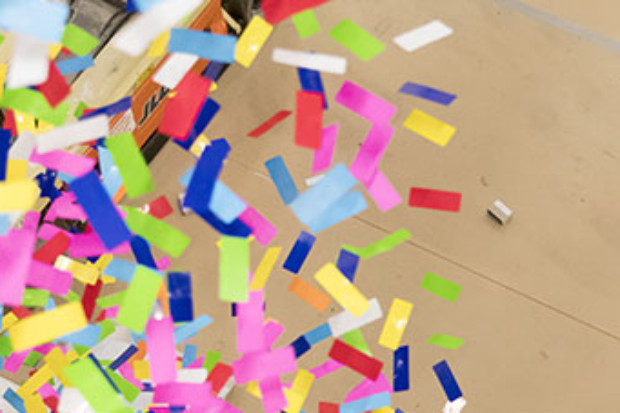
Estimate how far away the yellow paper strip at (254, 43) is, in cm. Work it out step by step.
Opposite edges: (264, 18), (237, 63)
Actual span ~ 8.5 cm
Span in pixels = sqrt((264 - 237)**2 + (63 - 18)**2) = 52 px
Focal length ~ 1270 px
Distance = focal length * actual span / span in pixels = 1270 * 8.5 / 52 = 207.6 cm
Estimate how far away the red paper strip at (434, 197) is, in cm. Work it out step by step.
Opposite edges: (407, 196), (461, 203)
Actual span ~ 10.9 cm
Span in pixels = sqrt((461 - 407)**2 + (203 - 196)**2) = 54 px
Distance = focal length * actual span / span in pixels = 1270 * 10.9 / 54 = 256.4 cm
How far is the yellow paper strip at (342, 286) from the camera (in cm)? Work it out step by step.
Opposite edges: (319, 268), (363, 312)
Actual span ~ 10.7 cm
Span in pixels = sqrt((363 - 319)**2 + (312 - 268)**2) = 62 px
Distance = focal length * actual span / span in pixels = 1270 * 10.7 / 62 = 219.2 cm
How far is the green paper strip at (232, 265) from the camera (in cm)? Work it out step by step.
Opposite edges: (233, 237), (234, 302)
Actual span ~ 9.5 cm
Span in pixels = sqrt((234 - 233)**2 + (302 - 237)**2) = 65 px
Distance = focal length * actual span / span in pixels = 1270 * 9.5 / 65 = 185.6 cm
